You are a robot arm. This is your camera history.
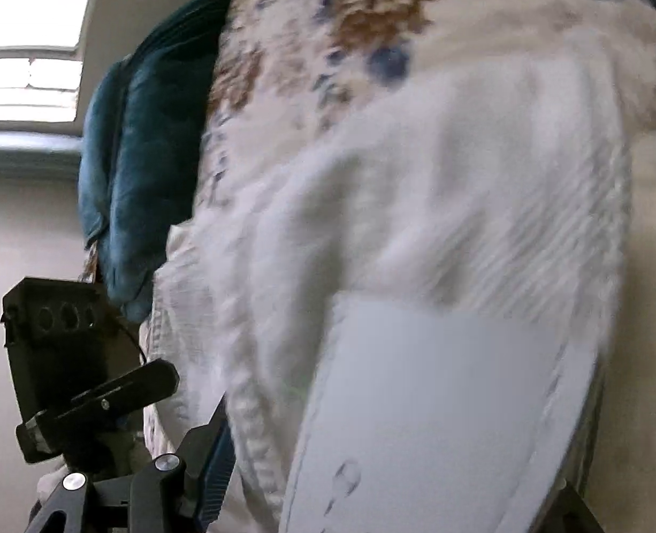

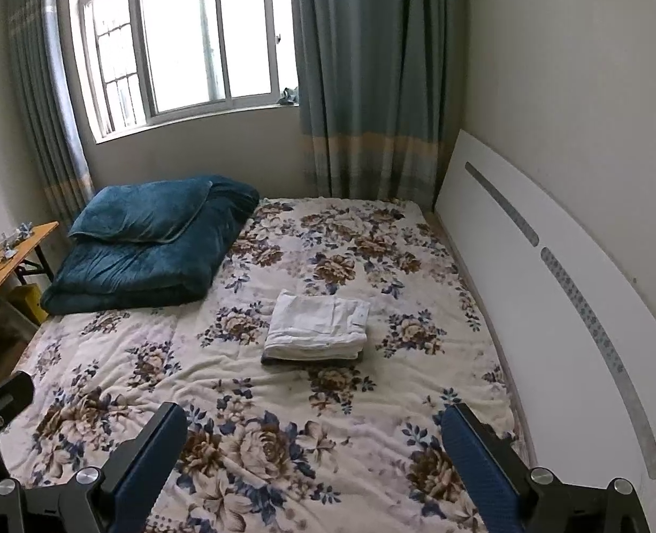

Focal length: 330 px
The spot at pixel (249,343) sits 0.957m from the camera.
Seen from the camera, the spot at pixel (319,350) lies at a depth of 0.839m.
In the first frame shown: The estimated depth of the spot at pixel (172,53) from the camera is 0.710m.
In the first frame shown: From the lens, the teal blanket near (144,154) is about 0.709m away.
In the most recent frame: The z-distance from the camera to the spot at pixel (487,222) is 1.185m.
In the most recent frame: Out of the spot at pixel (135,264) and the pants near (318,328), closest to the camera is the pants near (318,328).
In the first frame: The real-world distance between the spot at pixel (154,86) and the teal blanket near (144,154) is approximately 0.201m.
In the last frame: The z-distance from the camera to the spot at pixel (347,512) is 0.548m.
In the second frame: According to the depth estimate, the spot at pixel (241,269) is 1.257m from the camera.
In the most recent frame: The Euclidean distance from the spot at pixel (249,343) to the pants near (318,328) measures 0.235m.
